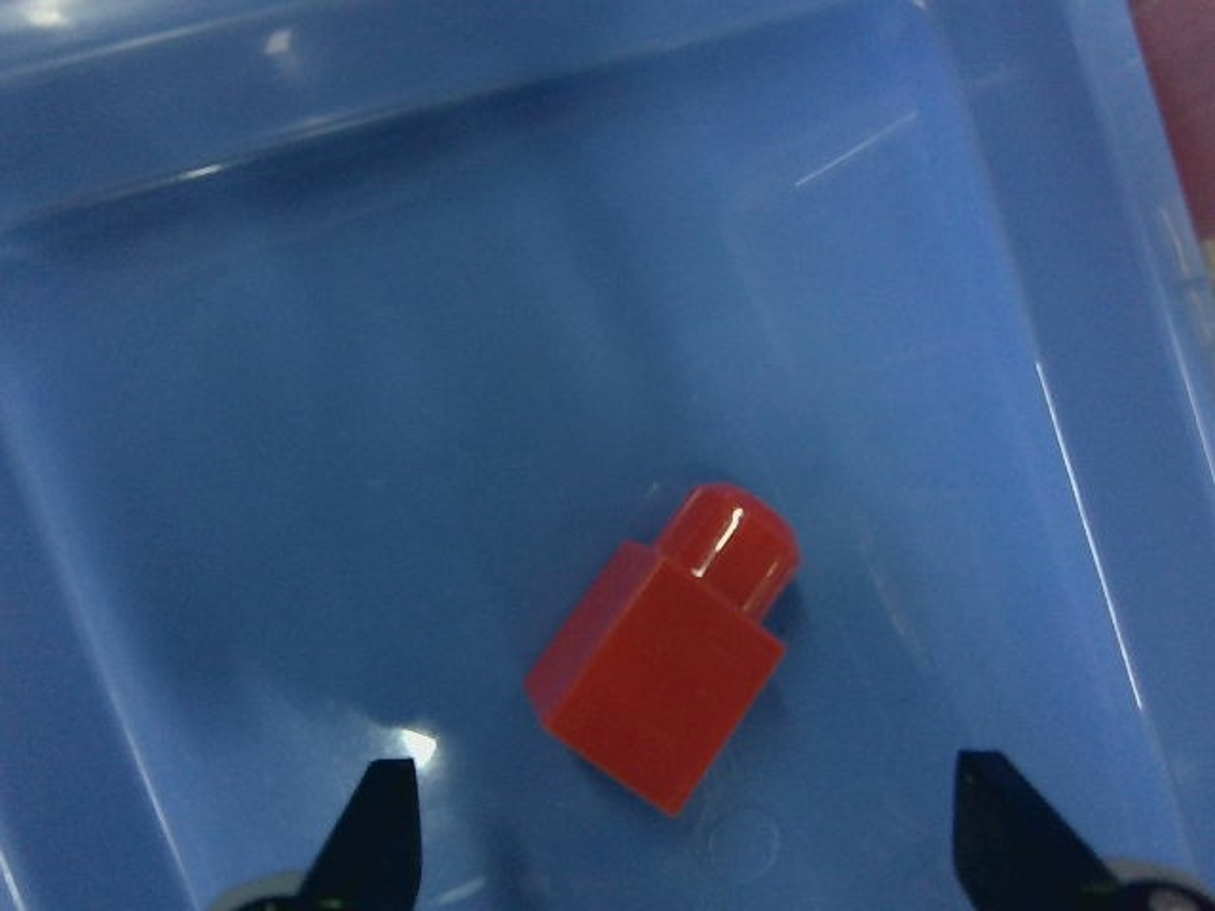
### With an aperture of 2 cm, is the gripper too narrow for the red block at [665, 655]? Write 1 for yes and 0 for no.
1

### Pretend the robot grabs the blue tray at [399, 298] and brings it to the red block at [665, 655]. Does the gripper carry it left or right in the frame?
right

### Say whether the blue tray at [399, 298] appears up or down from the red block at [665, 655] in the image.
up

